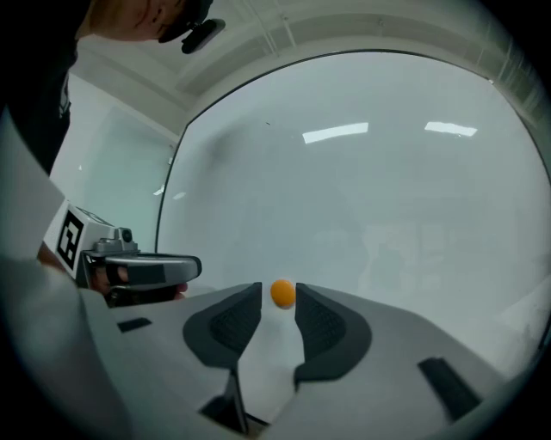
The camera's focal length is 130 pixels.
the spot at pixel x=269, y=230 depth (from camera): 16.5 centimeters
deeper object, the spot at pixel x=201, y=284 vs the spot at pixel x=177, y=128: the spot at pixel x=177, y=128
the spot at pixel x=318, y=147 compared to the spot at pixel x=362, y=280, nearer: the spot at pixel x=362, y=280
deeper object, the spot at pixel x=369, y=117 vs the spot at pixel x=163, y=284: the spot at pixel x=369, y=117
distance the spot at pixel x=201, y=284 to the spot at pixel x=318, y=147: 29.5 centimeters
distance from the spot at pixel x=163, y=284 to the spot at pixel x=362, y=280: 20.6 centimeters
